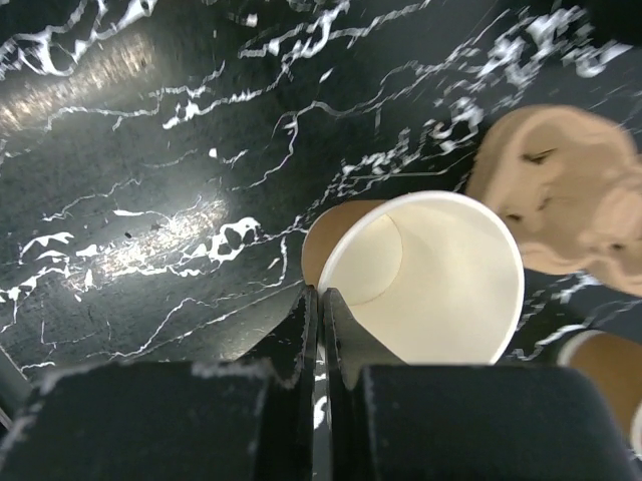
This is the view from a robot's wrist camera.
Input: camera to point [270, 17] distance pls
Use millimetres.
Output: 259
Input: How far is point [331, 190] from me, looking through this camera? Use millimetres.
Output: 296
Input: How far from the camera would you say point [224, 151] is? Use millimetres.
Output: 274
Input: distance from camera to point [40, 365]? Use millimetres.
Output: 286
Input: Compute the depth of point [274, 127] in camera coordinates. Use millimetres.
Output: 277
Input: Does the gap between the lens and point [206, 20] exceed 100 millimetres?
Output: yes
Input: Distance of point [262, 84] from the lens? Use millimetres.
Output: 269
